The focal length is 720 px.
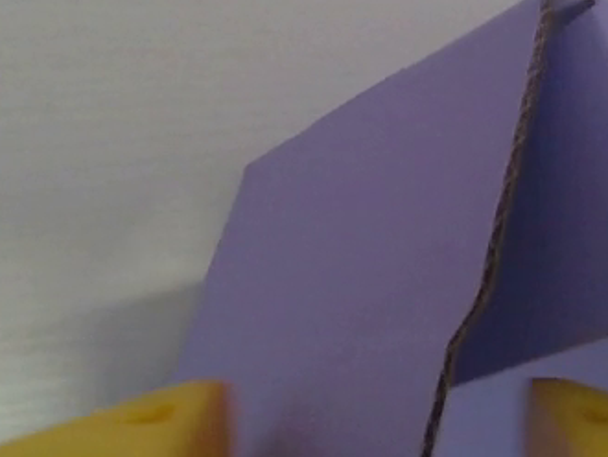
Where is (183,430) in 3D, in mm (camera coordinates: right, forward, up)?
(-12, 79, -21)

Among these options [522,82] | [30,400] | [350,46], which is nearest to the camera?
[522,82]

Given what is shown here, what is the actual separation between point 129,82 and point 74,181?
3.0cm

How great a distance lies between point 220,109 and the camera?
0.657 ft

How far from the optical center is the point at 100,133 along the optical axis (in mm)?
188

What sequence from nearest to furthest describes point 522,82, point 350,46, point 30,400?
point 522,82, point 30,400, point 350,46

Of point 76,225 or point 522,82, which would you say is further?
point 76,225

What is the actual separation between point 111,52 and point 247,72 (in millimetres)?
37

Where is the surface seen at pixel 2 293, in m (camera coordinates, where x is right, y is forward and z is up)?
(-0.072, 0.180, -0.015)

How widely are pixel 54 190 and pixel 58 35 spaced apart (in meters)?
0.040

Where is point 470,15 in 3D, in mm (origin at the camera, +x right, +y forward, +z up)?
(56, 233, 71)

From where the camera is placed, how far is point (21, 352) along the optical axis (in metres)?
0.182

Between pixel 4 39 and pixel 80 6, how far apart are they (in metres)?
0.020

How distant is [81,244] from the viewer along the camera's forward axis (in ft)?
0.613

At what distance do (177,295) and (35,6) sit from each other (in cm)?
8.3

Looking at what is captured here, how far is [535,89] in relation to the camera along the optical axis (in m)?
0.086

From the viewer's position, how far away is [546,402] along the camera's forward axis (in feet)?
0.268

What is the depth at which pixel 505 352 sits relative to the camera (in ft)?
0.317

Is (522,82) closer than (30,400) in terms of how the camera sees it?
Yes

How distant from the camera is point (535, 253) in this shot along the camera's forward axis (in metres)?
0.091

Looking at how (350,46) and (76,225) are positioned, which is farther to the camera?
(350,46)

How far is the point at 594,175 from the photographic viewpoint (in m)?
0.084

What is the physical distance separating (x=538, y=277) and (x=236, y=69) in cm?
13.2
